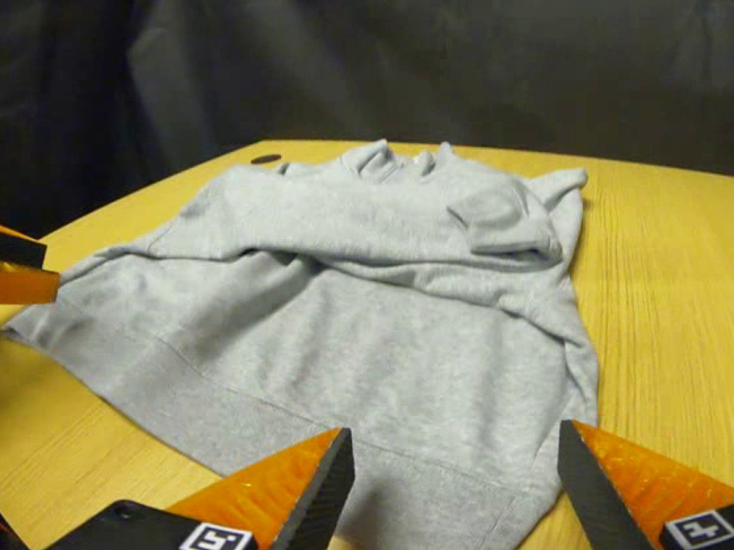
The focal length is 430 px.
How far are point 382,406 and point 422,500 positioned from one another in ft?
0.198

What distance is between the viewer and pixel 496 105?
1.982ft

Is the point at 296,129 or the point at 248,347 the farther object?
the point at 296,129

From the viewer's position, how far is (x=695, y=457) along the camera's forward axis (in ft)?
0.447

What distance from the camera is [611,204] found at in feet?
1.352

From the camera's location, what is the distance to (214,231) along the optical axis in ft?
1.210

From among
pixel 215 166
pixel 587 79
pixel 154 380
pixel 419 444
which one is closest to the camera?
pixel 419 444

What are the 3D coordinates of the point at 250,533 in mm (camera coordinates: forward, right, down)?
(77, -31, 67)

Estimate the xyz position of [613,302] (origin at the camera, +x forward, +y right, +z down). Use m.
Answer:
(0.255, 0.169, 0.024)

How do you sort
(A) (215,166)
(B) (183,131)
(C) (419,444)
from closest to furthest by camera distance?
(C) (419,444) < (A) (215,166) < (B) (183,131)

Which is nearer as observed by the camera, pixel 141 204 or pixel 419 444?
pixel 419 444

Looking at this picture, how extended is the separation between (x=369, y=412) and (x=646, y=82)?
2.111 ft

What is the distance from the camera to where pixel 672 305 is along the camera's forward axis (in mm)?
239

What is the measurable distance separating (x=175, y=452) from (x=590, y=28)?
72.6cm

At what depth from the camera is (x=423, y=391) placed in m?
0.203

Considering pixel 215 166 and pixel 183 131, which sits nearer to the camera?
pixel 215 166

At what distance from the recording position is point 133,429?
0.642 ft

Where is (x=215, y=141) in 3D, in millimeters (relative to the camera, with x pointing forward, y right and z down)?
(889, -363, -338)

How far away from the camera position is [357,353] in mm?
232

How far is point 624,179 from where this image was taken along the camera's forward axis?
19.05 inches

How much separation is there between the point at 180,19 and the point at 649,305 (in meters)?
1.042

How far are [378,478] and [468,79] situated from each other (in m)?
0.649

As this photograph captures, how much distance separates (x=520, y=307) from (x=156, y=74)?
3.219ft
